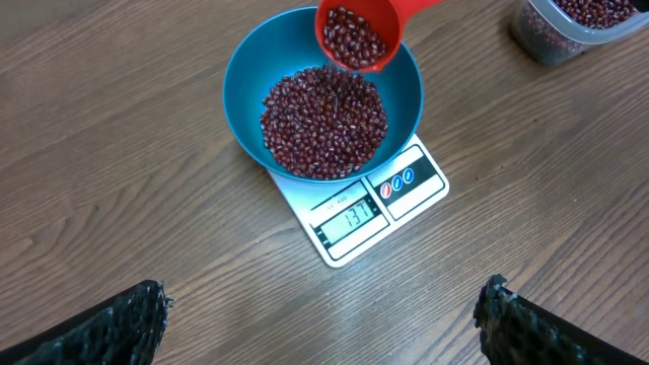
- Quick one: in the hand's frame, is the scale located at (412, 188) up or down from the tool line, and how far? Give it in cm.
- Go 8.2 cm down.
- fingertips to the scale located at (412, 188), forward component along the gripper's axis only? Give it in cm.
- Approximately 23.3 cm.
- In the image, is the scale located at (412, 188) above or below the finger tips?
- In the image, the scale located at (412, 188) is above the finger tips.
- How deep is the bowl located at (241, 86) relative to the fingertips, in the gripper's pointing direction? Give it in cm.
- Around 23.7 cm forward.
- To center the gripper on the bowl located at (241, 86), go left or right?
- Hmm, left.
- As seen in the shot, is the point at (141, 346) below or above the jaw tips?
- In the shot, the point at (141, 346) is below the jaw tips.
